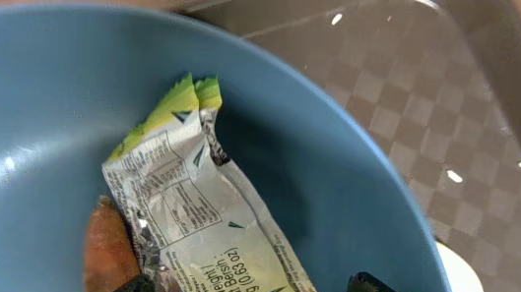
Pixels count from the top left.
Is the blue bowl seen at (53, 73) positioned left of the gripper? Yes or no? Yes.
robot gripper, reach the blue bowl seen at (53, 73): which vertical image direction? Up.
